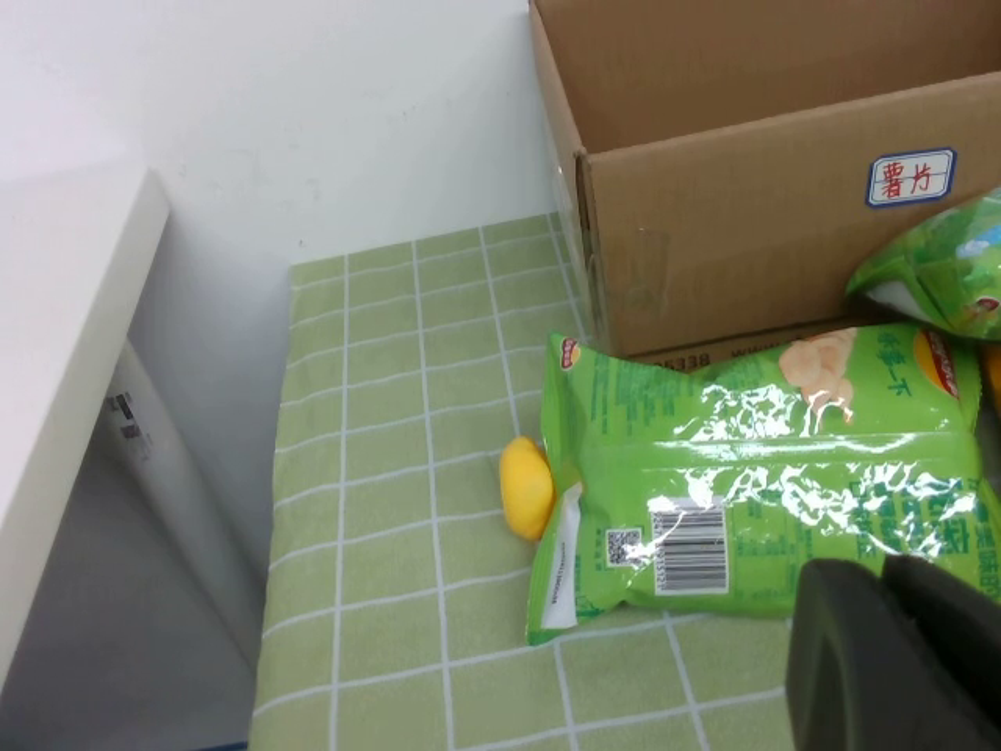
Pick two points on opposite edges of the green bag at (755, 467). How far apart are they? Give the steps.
True span ≈ 10.6 cm
Endpoints: (749, 355), (764, 613)
Span in pixels = √((764 - 749)² + (613 - 355)²) = 258 px
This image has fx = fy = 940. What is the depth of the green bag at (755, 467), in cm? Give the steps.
Distance from the camera = focal length · true span / span in pixels = 940 · 10.6 / 258 = 38.6 cm
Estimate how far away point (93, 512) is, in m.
0.80
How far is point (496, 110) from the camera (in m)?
0.63
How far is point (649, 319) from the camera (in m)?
0.47
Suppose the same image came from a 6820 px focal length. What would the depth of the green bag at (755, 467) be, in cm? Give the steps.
Distance from the camera = focal length · true span / span in pixels = 6820 · 10.6 / 258 = 280.2 cm
